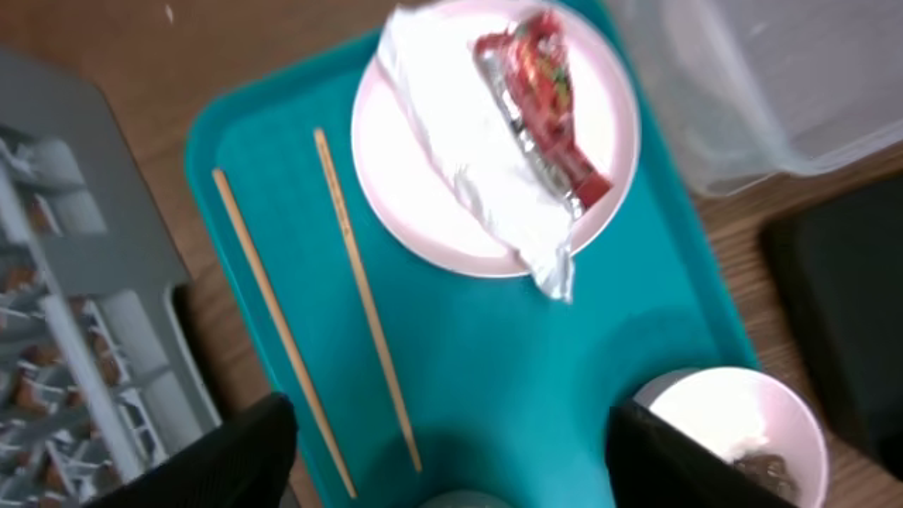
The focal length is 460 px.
[request] State whether the gripper appears to the left or right of the plate located at 608,98 in the photo.
[reply] left
[request] I need the brown chunk located at 769,466 at the plate located at 608,98. Do I move it left or right in the picture?
[reply] left
[request] Which way — left or right — should the gripper slide to line up with the teal tray located at 566,369?
[reply] right
[request] Against the crumpled napkin located at 459,155, is the plate located at 608,98 positioned right or left in this shot?
[reply] right
[request] From the camera's perspective, does the small white bowl located at 720,415 sit right or left of the hand?
[reply] right
